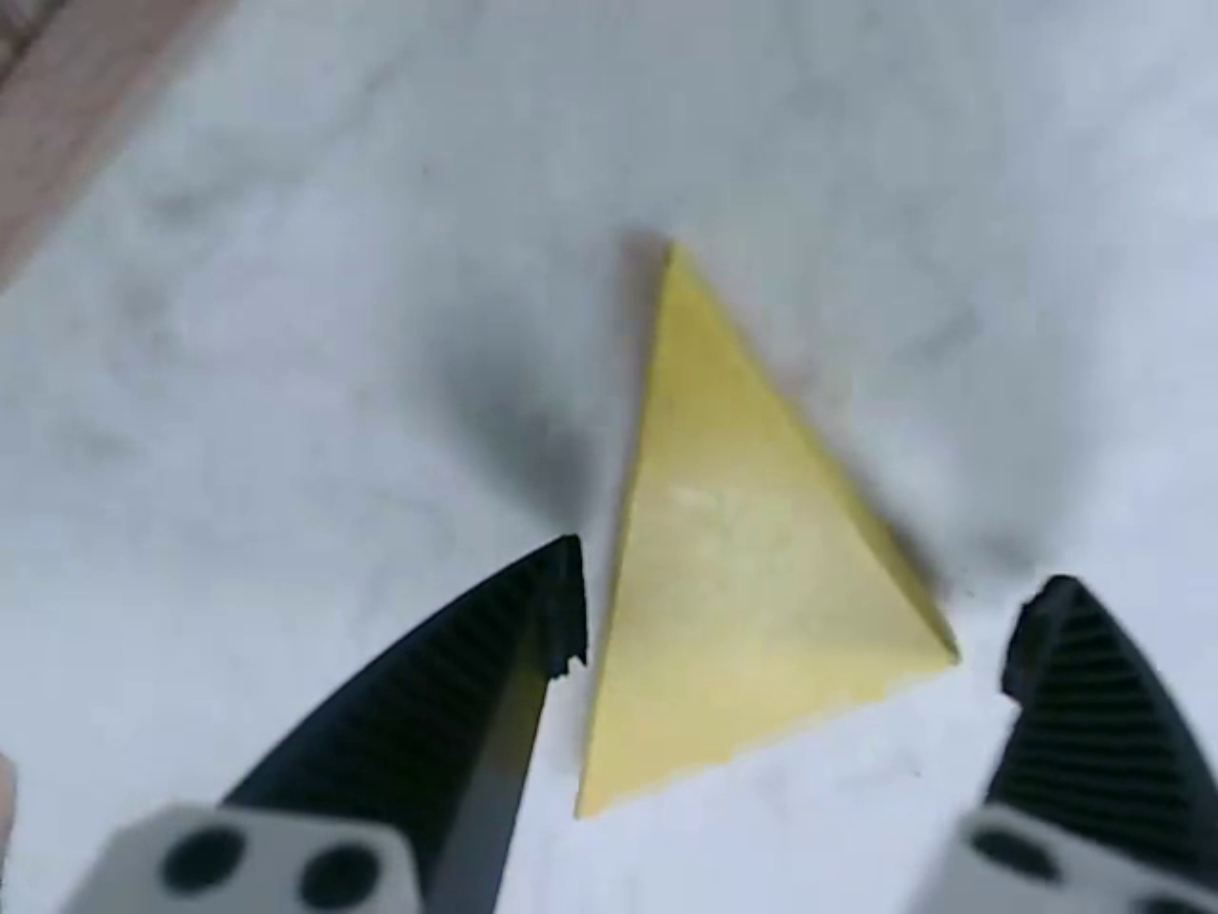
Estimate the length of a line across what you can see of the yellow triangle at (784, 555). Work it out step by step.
True span ≈ 4.8 cm
Edge pixels: (618, 530), (921, 576)
Apparent span = √((921 − 618)² + (576 − 530)²) = 306 px
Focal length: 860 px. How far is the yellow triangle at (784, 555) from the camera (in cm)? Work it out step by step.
Distance = focal length × true span ÷ apparent span = 860 × 4.8 ÷ 306 = 13.5 cm
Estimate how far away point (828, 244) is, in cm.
11.5
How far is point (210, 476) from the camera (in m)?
0.142
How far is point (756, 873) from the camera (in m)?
0.171
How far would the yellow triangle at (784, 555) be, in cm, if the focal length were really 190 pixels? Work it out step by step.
Distance = focal length × true span ÷ apparent span = 190 × 4.8 ÷ 306 = 3.0 cm
